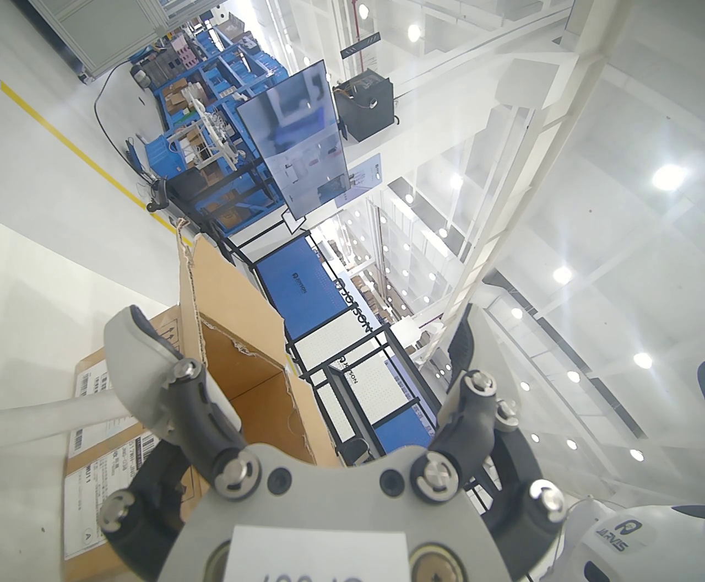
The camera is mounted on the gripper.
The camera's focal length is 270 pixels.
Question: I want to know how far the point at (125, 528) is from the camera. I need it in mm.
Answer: I'd estimate 64 mm.

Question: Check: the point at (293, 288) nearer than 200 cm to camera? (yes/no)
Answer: no

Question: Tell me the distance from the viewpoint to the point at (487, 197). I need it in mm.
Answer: Maybe 4610 mm.

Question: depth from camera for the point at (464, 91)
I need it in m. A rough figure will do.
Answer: Approximately 3.02 m.

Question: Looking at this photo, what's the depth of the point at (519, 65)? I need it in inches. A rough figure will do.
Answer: Looks like 103 in.

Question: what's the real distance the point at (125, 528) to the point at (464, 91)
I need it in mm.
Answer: I get 4188 mm.

